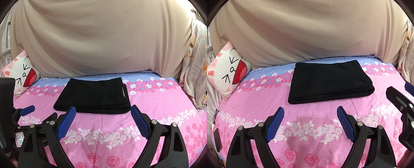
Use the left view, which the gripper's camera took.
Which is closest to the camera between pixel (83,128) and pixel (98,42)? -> pixel (83,128)
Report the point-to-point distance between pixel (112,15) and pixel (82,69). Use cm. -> 35
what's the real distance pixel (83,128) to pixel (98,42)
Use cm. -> 37
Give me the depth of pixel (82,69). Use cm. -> 48
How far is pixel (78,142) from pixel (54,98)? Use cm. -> 29
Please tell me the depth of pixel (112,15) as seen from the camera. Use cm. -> 25
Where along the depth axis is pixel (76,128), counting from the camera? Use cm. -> 24
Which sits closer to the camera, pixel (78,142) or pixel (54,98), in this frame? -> pixel (78,142)
